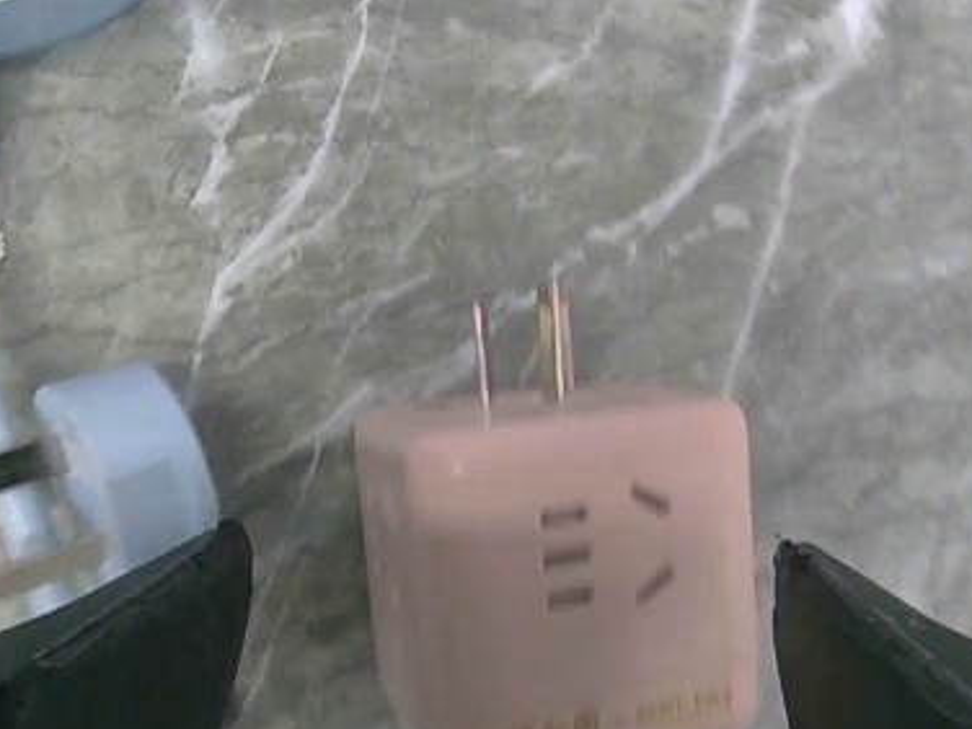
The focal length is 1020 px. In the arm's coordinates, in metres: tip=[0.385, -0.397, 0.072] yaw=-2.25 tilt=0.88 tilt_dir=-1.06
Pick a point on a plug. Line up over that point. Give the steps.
Plug: pixel (559, 588)
Where the gripper would land: (509, 558)
Gap right in the image ≈ 0.007 m
Gap up in the image ≈ -0.004 m
Image right, in the arm's axes = (cos(yaw), sin(yaw)) = (cos(-2.25), sin(-2.25)) = (-0.628, -0.778)
Image up, in the arm's axes = (-sin(yaw), cos(yaw)) = (0.778, -0.628)
Move = gap right × image right + gap up × image up = 0.007 × (-0.628, -0.778) + (-0.004) × (0.778, -0.628) = (-0.008, -0.003) m
Goal = tip + move = (0.385, -0.397) + (-0.008, -0.003) = (0.377, -0.400) m
Distance to move = √((-0.008)² + (-0.003)²) = 0.009 m
Lined up already (within 0.02 m)? 0.009 < 0.02, so yes
